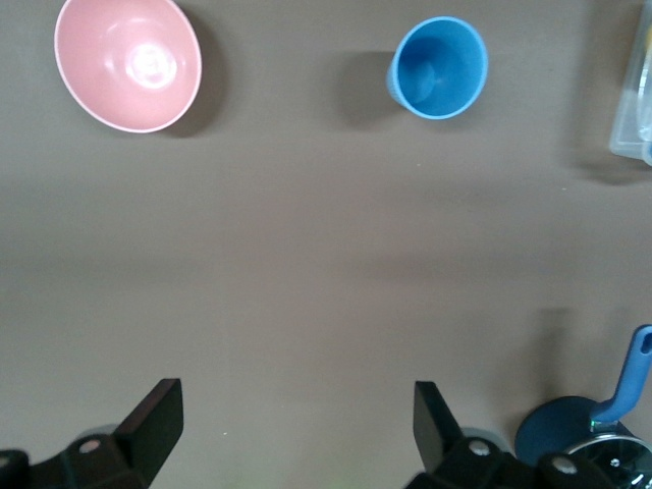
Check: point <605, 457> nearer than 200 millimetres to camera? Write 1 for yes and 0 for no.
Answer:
0
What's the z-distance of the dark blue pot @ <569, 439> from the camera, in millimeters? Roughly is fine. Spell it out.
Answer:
five hundred twenty-four millimetres
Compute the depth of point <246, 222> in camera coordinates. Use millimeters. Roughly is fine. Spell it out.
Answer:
four hundred eighty-seven millimetres
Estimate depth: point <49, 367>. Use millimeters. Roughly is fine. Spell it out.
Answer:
five hundred thirty-eight millimetres
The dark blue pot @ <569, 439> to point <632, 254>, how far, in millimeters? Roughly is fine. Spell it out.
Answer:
two hundred sixty-three millimetres
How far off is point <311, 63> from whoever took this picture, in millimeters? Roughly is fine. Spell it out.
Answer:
four hundred thirty-four millimetres
